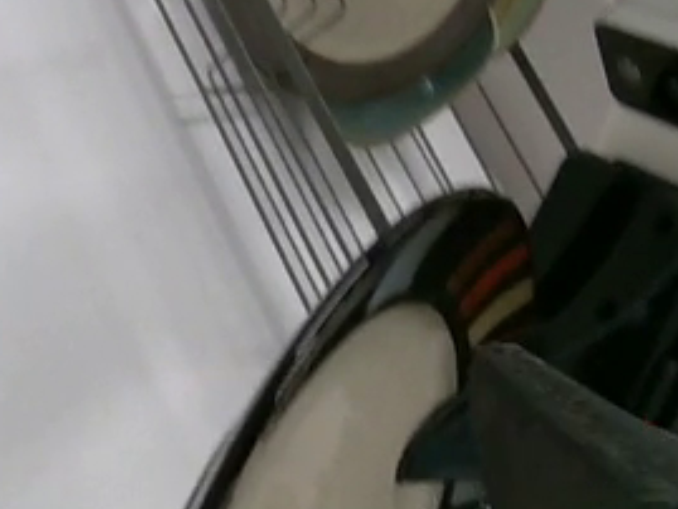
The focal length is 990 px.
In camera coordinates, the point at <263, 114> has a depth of 67 centimetres.
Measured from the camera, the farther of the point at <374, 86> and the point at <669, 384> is the point at <374, 86>.
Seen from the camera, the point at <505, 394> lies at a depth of 14 centimetres.
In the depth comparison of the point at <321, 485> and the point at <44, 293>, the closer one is the point at <321, 485>.
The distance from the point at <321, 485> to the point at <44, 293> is 26 centimetres.
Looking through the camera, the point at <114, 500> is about 46 centimetres away.
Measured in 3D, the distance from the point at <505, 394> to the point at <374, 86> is 51 centimetres.
